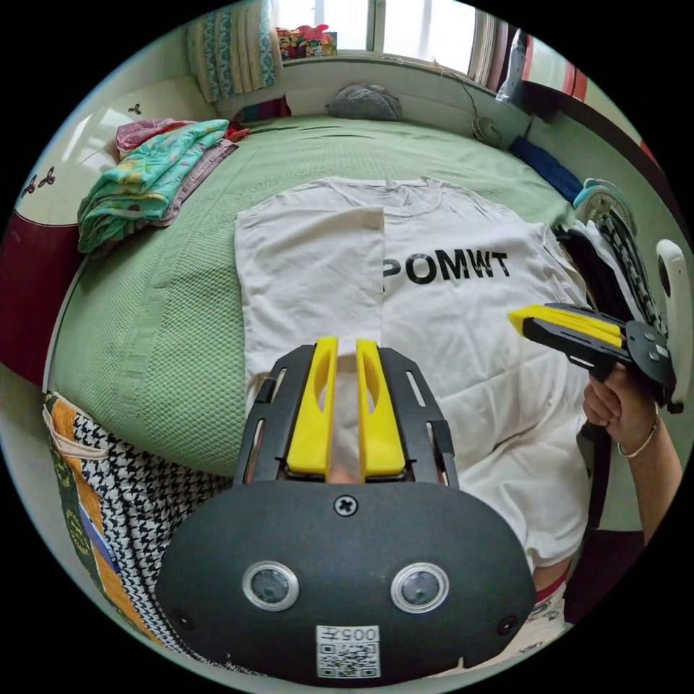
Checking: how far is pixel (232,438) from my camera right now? Approx. 0.184 m.
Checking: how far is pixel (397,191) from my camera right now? Approx. 0.289 m.
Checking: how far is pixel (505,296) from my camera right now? Approx. 0.238 m.
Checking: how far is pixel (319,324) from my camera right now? Approx. 0.212 m.
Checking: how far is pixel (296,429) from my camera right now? Approx. 0.074 m.
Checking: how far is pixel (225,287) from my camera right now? Approx. 0.226 m.
